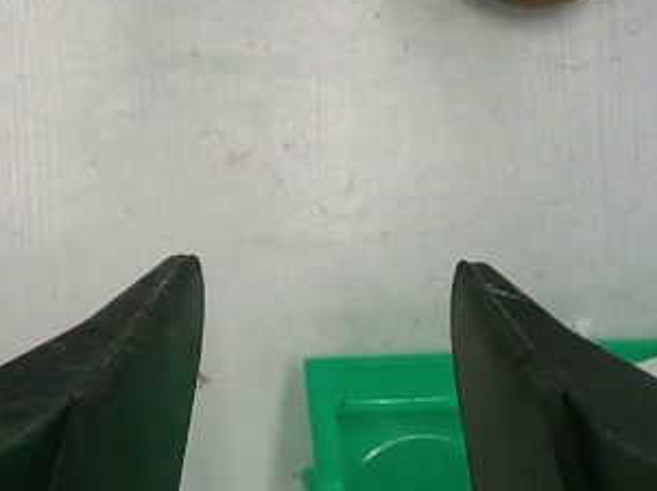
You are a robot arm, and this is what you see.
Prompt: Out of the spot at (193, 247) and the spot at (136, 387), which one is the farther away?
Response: the spot at (193, 247)

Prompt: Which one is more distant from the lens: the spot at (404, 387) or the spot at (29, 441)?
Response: the spot at (404, 387)

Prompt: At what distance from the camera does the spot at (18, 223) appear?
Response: 38.7 cm

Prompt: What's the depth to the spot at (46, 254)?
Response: 38.8 cm

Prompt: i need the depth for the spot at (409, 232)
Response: 40.9 cm

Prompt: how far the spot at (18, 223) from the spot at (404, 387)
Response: 18.6 cm

